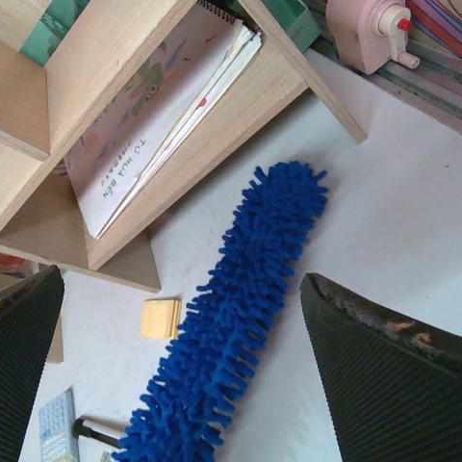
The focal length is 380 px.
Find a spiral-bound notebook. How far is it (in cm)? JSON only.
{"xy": [202, 57], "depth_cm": 38.5}
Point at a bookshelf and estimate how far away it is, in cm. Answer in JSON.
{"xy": [16, 209], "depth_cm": 35.6}
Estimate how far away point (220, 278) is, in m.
0.394
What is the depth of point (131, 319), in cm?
56.6
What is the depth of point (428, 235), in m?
0.331
